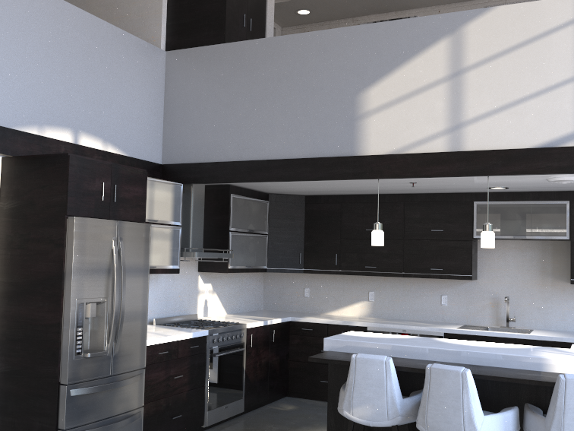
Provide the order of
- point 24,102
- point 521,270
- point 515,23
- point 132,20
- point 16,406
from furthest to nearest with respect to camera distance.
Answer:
point 521,270 → point 132,20 → point 515,23 → point 24,102 → point 16,406

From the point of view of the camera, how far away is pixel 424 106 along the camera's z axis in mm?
5391

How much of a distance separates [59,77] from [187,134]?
1.45 metres

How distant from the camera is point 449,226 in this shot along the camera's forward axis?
23.7 feet

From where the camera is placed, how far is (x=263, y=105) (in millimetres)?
5979

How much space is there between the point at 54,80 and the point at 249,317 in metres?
3.37

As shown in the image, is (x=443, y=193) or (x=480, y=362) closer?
(x=480, y=362)

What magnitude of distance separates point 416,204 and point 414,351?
2923mm

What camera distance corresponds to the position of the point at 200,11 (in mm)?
6378

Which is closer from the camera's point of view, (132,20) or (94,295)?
(94,295)

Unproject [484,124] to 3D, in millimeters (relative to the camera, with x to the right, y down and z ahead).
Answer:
(1495, -690, 5194)

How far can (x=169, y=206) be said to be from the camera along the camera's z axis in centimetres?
590

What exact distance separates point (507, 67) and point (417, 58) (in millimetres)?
694

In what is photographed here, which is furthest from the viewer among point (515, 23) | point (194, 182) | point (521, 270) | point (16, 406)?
point (521, 270)

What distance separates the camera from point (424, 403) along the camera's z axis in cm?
402

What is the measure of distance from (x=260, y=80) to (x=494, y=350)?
3.00 m

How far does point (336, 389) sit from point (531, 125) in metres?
2.41

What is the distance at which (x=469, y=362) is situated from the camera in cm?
456

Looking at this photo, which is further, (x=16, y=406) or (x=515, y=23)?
(x=515, y=23)

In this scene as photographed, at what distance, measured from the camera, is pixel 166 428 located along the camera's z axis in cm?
532

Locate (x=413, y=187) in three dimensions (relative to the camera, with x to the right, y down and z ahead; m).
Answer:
(1.26, -0.28, 6.83)

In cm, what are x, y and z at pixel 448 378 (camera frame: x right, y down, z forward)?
(93, 94, 395)

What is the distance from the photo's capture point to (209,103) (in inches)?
244
